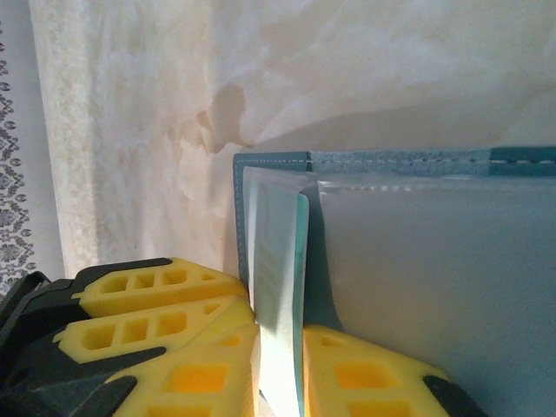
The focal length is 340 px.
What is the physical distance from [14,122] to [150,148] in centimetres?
49.4

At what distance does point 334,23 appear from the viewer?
9.7 centimetres

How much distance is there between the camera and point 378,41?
88 mm

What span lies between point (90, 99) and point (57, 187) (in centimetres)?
26.6

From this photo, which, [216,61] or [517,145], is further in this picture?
[216,61]

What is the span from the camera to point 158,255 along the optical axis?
0.227 metres

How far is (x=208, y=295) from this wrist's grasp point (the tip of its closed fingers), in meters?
0.052

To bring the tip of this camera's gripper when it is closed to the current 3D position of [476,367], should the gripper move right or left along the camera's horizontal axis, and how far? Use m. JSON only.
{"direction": "right", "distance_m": 0.037}

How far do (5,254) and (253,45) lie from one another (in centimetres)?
63.0

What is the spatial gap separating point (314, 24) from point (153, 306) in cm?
11.5

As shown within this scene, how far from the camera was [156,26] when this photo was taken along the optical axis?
0.186 meters

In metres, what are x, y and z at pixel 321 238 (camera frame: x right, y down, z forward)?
(0.011, 0.007, 0.086)

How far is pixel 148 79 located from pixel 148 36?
2.4cm

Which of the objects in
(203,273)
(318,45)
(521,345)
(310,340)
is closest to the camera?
(521,345)

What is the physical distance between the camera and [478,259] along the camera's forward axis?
60 mm

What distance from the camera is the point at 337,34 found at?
0.319 ft

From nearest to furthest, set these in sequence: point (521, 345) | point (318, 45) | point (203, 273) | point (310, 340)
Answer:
point (521, 345)
point (310, 340)
point (318, 45)
point (203, 273)

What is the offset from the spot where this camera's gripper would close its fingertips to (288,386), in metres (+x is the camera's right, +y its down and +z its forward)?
(0.003, 0.018, 0.011)

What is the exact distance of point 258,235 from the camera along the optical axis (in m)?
0.118

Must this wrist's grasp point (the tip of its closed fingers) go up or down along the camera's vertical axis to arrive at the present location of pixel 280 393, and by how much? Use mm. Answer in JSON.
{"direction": "down", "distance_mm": 25}

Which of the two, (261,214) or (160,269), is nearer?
(261,214)

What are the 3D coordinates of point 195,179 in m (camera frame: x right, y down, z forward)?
(-0.042, -0.017, 0.174)

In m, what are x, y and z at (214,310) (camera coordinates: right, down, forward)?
(-0.023, 0.035, 0.121)

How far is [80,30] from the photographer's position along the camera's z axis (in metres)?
0.306

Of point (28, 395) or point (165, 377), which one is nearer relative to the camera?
point (165, 377)

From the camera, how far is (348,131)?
0.323ft

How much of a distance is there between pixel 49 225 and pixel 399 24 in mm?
665
